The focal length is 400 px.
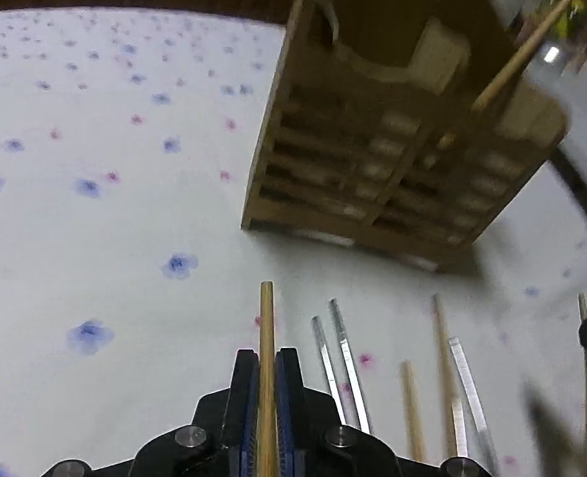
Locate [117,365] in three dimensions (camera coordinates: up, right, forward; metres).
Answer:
(-0.055, -0.076, 0.154)

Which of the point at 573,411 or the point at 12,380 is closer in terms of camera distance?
the point at 12,380

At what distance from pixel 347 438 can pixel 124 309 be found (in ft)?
0.438

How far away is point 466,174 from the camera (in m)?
0.192

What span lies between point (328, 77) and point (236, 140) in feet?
0.429

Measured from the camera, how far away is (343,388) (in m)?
0.181

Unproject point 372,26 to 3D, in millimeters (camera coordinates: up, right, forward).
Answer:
(113, 44, 189)

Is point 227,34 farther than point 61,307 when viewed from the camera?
Yes

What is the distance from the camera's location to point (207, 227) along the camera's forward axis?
217mm

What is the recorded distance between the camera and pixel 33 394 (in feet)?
0.431

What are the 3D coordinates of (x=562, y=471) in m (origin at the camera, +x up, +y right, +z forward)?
(-0.145, 0.179, 0.180)

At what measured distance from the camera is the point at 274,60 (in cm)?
37.9

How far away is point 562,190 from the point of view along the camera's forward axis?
413mm

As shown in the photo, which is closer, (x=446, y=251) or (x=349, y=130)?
(x=349, y=130)

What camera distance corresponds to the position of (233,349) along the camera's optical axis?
177mm

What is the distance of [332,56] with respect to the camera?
0.483 ft

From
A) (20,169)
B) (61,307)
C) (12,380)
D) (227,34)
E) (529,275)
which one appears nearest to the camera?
(12,380)

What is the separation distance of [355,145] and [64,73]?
256 millimetres

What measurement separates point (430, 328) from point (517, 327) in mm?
83

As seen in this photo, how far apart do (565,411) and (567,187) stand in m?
0.323

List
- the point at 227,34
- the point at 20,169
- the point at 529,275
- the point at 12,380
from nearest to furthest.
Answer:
the point at 12,380 < the point at 20,169 < the point at 529,275 < the point at 227,34

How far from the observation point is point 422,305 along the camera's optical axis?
23.0cm

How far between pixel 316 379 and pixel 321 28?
0.504 feet
